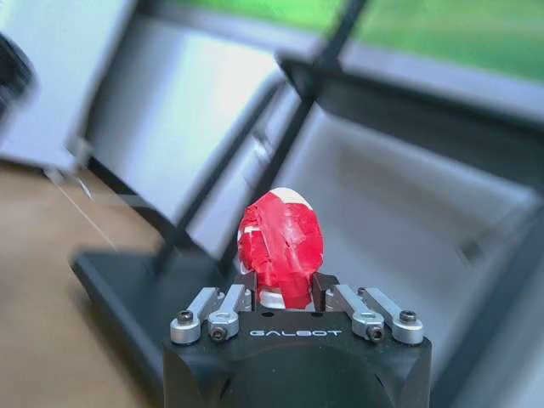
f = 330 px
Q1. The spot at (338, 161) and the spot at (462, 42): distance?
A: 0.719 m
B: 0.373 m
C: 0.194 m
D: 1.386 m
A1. B

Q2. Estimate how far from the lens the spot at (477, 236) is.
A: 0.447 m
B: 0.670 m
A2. B

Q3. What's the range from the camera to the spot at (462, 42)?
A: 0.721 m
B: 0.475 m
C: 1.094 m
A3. A

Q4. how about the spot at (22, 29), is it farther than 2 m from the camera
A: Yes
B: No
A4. B

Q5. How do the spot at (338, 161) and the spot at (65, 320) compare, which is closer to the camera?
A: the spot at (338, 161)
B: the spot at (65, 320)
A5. B

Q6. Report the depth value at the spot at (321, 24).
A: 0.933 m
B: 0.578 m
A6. A

